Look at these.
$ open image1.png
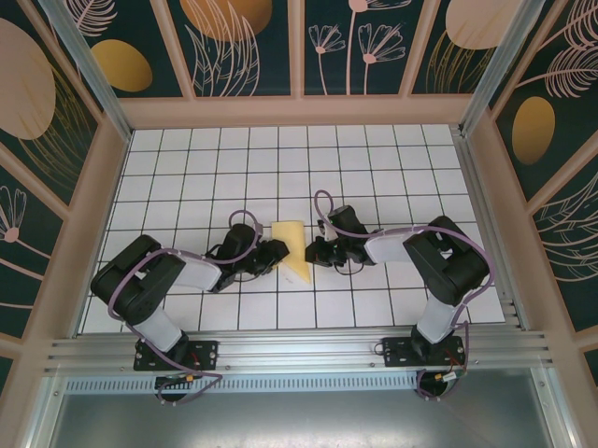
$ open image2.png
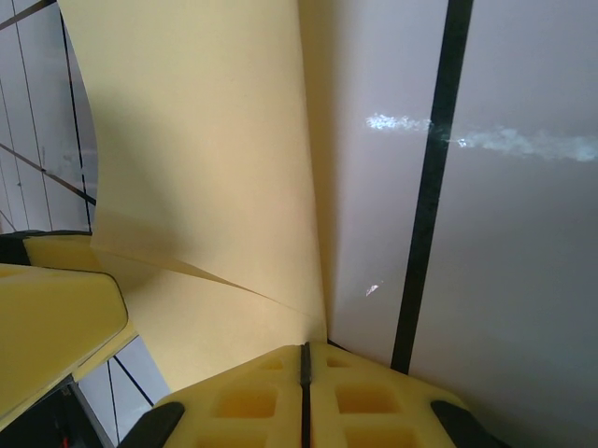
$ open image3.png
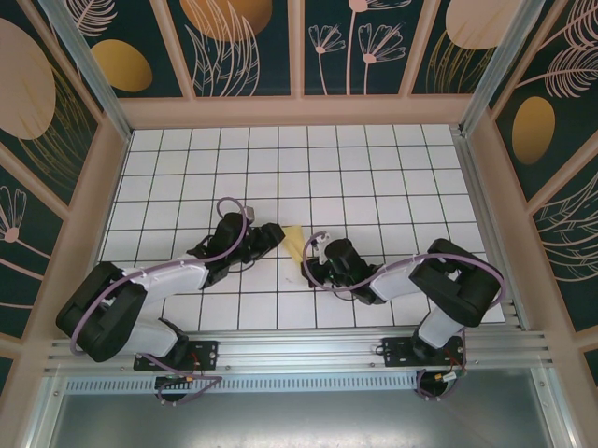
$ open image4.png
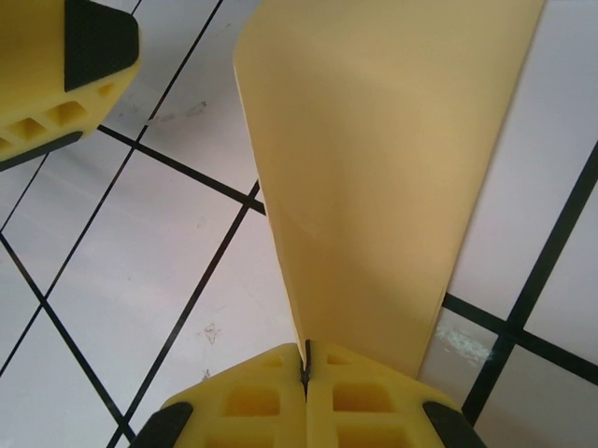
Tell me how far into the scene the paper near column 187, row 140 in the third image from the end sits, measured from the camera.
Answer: About 10.6 cm.
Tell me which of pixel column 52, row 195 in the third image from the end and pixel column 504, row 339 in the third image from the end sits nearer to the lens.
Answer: Pixel column 504, row 339 in the third image from the end.
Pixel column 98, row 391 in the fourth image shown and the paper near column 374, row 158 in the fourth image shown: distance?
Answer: About 15.0 cm.
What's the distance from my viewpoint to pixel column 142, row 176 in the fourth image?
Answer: About 19.3 cm.
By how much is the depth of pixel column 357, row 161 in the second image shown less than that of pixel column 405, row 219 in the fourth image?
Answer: 3.8 cm.
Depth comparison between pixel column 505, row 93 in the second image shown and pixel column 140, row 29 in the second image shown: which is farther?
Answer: Pixel column 140, row 29 in the second image shown.
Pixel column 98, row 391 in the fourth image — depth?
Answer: About 15.7 cm.
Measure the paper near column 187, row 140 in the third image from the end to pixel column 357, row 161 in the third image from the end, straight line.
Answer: About 5.6 cm.
